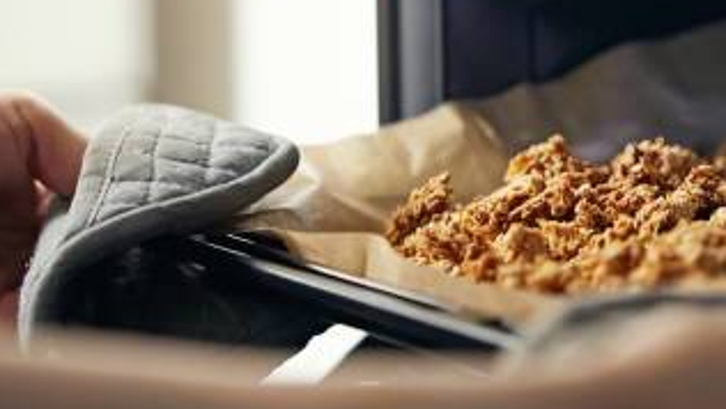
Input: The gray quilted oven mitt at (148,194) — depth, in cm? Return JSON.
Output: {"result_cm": 83.1}
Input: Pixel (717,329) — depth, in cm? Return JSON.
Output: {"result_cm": 61.9}
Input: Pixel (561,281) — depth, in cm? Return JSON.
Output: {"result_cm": 73.3}
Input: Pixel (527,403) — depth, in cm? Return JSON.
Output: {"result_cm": 59.9}
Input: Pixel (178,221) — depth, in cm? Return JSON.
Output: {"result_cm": 82.8}
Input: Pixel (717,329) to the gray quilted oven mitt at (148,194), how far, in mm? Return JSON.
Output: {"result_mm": 279}
